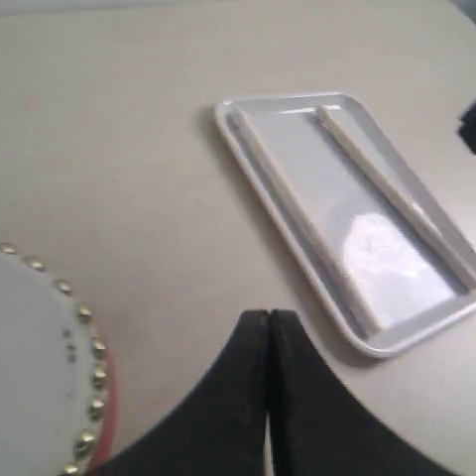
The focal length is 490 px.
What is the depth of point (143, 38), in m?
0.48
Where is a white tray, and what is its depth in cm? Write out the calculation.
Location: (395, 273)
Opposite edges: (289, 95), (435, 333)
Apparent size = √((435 - 289)² + (333 - 95)²) = 279 px
Actual size ≈ 27.0 cm
Distance = focal length × actual size / apparent size = 490 × 27.0 / 279 = 47.4 cm
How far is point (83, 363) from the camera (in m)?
0.18
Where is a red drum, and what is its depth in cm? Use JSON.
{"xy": [36, 404], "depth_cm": 16.9}
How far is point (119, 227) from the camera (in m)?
0.35
